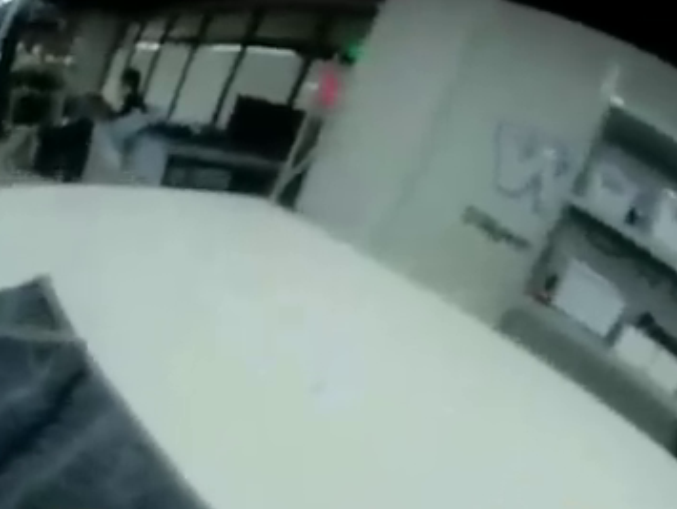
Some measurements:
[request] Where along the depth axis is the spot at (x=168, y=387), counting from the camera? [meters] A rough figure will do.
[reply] 0.29 meters
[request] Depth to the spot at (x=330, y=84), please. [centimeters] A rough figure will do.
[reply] 275 centimeters
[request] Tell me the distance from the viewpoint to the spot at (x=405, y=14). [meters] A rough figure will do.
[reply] 2.61 meters
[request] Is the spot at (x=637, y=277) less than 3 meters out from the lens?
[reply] yep
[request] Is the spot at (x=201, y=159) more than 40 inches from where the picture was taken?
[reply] yep
